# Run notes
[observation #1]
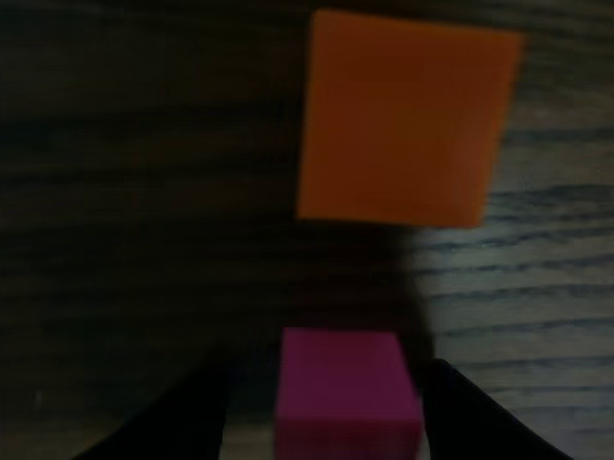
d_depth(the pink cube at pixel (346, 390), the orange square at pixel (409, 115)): 2.5 cm
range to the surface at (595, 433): 10.6 cm
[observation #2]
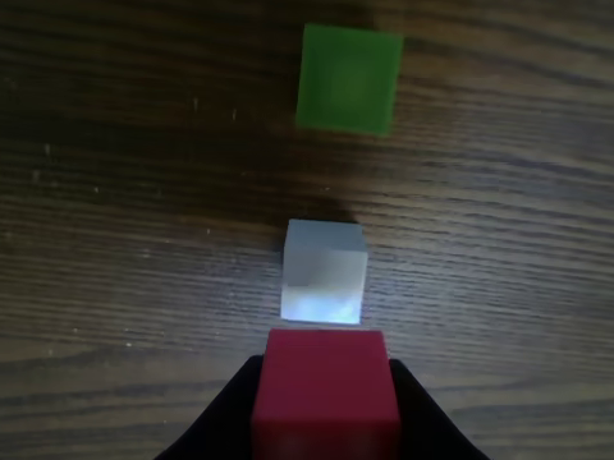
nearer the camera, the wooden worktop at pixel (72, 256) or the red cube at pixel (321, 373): the red cube
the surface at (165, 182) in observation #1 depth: 8.2 cm
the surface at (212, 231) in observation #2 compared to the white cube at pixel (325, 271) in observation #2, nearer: the white cube at pixel (325, 271) in observation #2
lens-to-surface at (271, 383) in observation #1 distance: 9.9 cm
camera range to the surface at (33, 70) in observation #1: 7.5 cm
